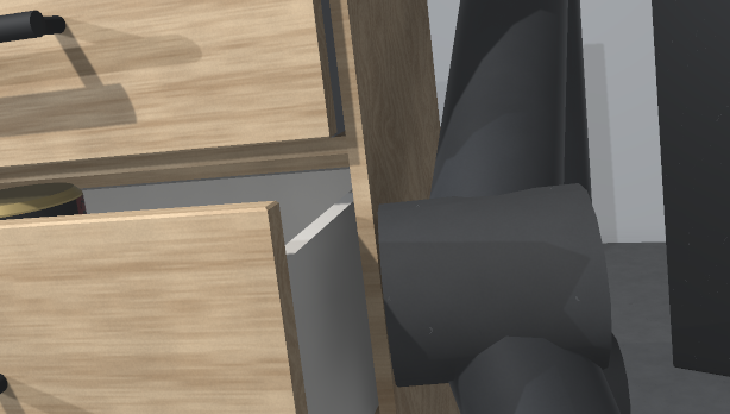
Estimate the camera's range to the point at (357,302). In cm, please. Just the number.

39

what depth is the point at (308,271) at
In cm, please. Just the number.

33

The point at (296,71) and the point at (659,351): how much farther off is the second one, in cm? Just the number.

234

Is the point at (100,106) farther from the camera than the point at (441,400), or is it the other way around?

point at (441,400)

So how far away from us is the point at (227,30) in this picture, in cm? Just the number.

36

